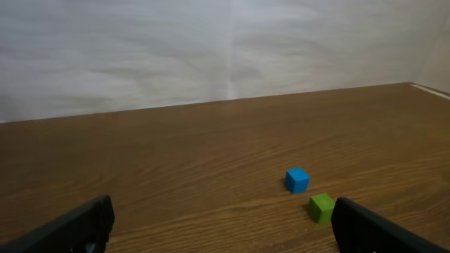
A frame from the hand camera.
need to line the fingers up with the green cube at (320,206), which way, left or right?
Right

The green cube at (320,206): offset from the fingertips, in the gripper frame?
Right: 127 millimetres; down: 160 millimetres; forward: 165 millimetres

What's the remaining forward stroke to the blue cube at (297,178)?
Roughly 214 millimetres

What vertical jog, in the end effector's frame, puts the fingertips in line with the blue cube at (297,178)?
Down: 153 millimetres

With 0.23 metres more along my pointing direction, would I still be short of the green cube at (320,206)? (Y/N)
N

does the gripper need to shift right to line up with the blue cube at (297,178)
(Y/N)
Y

